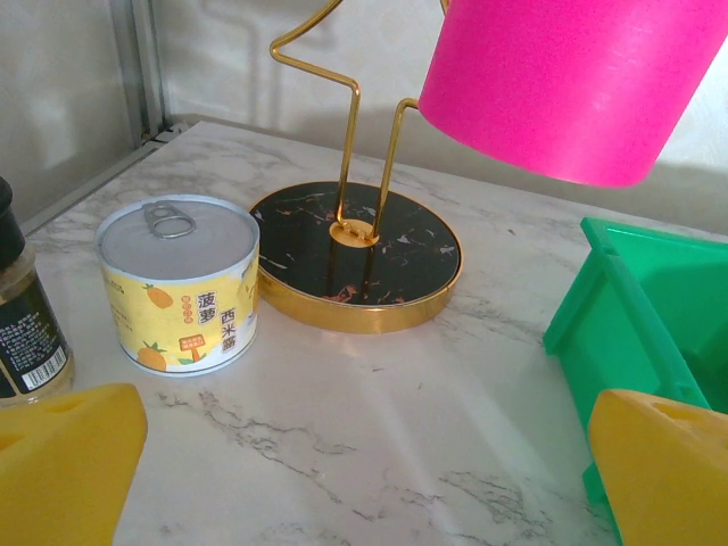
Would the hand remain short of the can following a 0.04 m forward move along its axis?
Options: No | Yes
Yes
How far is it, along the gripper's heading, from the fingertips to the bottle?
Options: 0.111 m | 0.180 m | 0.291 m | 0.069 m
0.069 m
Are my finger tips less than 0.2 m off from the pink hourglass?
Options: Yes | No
Yes
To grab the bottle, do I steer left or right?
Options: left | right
left
